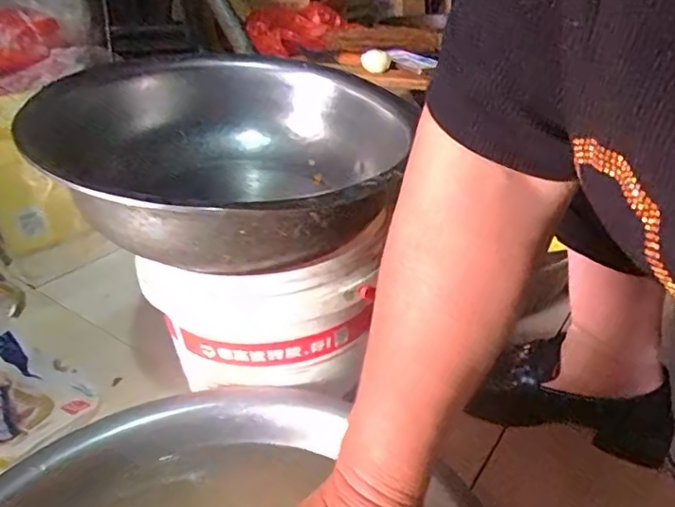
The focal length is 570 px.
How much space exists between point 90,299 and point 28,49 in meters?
0.478

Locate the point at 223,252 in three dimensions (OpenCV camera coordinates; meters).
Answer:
(-0.084, -0.001, 0.423)

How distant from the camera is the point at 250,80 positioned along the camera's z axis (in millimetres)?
691

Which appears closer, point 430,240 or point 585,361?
point 430,240

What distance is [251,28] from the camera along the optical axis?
4.357 ft

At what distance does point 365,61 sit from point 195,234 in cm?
73.5

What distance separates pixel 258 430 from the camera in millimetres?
508

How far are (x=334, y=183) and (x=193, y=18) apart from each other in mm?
991

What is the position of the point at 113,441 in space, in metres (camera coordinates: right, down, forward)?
(-0.186, 0.157, 0.482)

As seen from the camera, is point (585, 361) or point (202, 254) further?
point (585, 361)

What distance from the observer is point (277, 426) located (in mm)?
506

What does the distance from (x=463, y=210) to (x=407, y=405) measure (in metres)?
0.108

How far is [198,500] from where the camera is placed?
50.5 centimetres

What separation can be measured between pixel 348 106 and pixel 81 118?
0.273 metres

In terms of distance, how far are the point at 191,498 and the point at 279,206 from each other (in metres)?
0.286

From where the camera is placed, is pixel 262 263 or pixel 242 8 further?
pixel 242 8

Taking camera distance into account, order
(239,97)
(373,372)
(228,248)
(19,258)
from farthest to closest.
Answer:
(19,258) → (239,97) → (228,248) → (373,372)

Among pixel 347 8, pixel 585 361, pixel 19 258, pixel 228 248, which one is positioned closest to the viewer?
pixel 228 248

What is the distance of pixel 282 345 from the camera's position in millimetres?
495

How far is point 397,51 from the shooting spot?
1051 millimetres

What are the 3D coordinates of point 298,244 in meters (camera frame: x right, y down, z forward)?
(-0.030, -0.007, 0.437)

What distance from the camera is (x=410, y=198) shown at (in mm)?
305

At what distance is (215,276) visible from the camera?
0.446 meters
